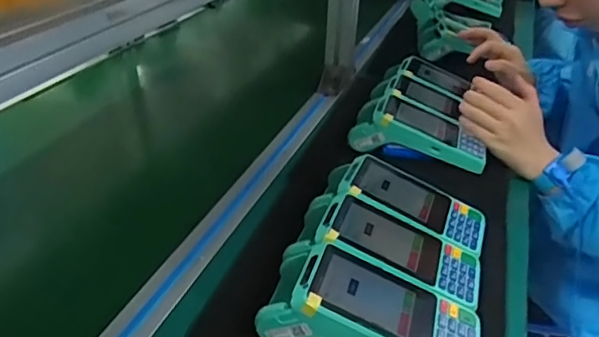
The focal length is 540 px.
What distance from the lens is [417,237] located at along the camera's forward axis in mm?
506

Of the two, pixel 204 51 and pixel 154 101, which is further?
pixel 204 51

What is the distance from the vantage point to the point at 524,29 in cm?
127.4

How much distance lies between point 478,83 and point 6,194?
897mm

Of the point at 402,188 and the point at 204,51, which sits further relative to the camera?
the point at 204,51

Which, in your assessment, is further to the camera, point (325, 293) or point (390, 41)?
point (390, 41)

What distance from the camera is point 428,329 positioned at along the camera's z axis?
419 millimetres

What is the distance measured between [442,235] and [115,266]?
0.89m

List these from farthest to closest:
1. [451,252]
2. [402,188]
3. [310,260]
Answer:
[402,188], [451,252], [310,260]

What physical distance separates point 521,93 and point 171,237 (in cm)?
83.0

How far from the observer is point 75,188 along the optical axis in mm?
1128

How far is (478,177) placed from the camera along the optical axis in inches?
25.84

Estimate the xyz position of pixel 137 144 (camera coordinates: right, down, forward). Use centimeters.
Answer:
(-34.0, -5.0, 114.4)

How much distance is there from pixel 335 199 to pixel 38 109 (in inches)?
29.19

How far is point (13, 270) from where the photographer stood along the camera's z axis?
109.2cm

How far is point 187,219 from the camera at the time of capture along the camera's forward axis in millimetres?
1230

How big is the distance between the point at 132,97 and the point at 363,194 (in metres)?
0.70

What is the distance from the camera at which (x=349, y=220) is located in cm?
48.9

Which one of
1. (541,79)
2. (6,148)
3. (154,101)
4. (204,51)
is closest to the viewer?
(541,79)

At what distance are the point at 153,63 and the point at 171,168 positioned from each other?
0.23 metres

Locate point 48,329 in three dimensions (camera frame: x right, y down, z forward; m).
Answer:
(-0.520, 0.332, 1.130)

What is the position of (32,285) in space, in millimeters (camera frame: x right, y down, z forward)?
(-545, 238, 1111)

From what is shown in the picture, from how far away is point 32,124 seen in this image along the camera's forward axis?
3.395ft
